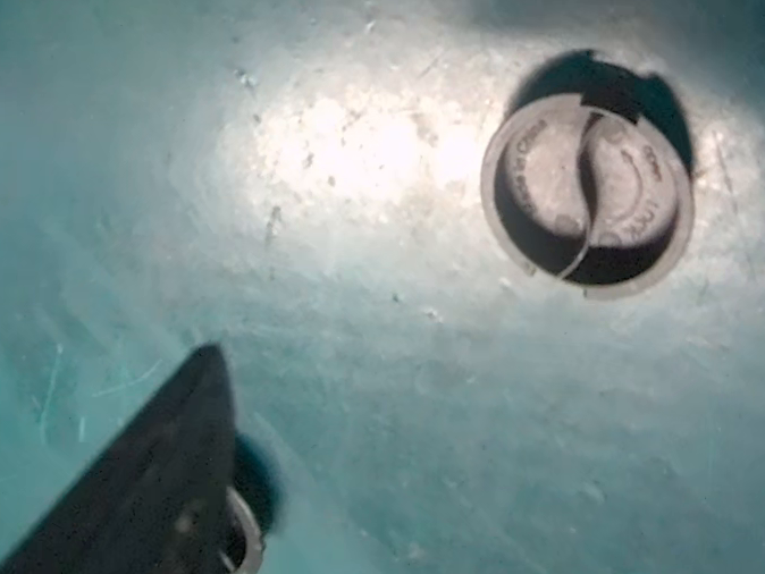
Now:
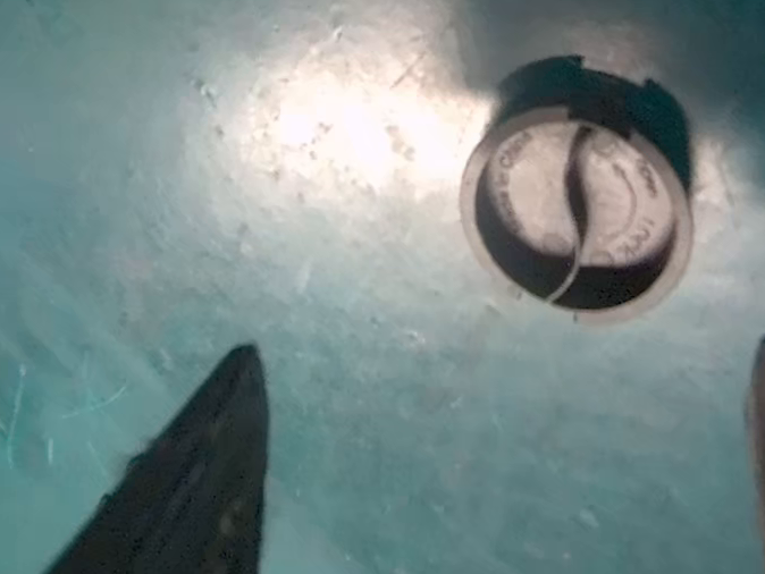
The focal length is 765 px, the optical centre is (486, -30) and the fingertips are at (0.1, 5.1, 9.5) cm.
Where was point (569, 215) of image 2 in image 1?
[580, 197]
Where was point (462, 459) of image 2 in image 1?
[475, 435]
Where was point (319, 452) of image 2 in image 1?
[340, 429]
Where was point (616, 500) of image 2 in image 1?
[620, 475]
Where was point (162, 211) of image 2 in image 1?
[200, 194]
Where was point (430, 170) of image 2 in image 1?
[452, 156]
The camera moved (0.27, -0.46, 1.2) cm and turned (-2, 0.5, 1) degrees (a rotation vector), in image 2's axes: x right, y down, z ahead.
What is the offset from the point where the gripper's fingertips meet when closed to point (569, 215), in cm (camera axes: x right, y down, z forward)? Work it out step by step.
In image 1: (580, 197)
Lens distortion: small
Without the rotation = (580, 197) rotated by (2, -0.5, -1) degrees = (576, 166)
Disparity in y = 166 - 215 = -49 px
Pixels from centre = 166 - (-30) = 196 px
Depth = (focal length · move down - pixels from centre · move ahead) / disparity = (765 · (-0.46) - 196 · 1.2) / (-49) = (-351.9 - 235.2) / (-49) = -587.1 / (-49) = 12.0 cm
Right of the camera ≈ 1.3 cm
Down from the camera ≈ 3.6 cm
Offset = (right, down, depth) - fingertips = (1.3, 3.6, 12.0) - (0.1, 5.1, 9.5) = (1.2, -1.5, 2.5) cm
Between the fingers? no
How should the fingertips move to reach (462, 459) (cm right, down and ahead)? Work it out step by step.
In image 1: (475, 435)
Lens distortion: small
Without the rotation = (475, 435) rotated by (2, -0.5, -1) degrees = (476, 399)
Disparity in y = 399 - 459 = -60 px
Pixels from centre = 399 - (-30) = 429 px
Depth = (focal length · move down - pixels from centre · move ahead) / disparity = (765 · (-0.46) - 429 · 1.2) / (-60) = (-351.9 - 514.8) / (-60) = -866.7 / (-60) = 14.4 cm
Right of the camera ≈ -0.5 cm
Down from the camera ≈ 8.6 cm
Offset = (right, down, depth) - fingertips = (-0.5, 8.6, 14.4) - (0.1, 5.1, 9.5) = (-0.6, 3.5, 4.9) cm
Between the fingers? no
